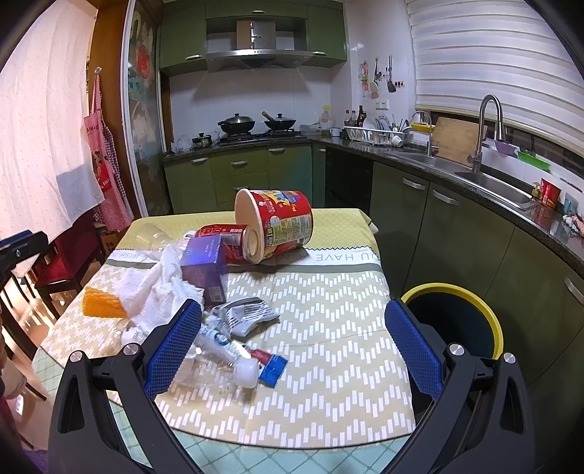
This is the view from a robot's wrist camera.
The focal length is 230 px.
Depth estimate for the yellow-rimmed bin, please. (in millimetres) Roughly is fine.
383

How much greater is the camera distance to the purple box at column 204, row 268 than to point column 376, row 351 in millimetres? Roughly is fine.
45

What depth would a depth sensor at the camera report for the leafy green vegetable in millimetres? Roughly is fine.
Can't see any leafy green vegetable.

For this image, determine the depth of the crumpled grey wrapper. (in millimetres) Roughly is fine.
264

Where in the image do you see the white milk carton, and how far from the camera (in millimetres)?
Not visible.

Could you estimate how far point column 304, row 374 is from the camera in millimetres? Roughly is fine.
208

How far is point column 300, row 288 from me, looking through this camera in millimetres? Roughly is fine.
332

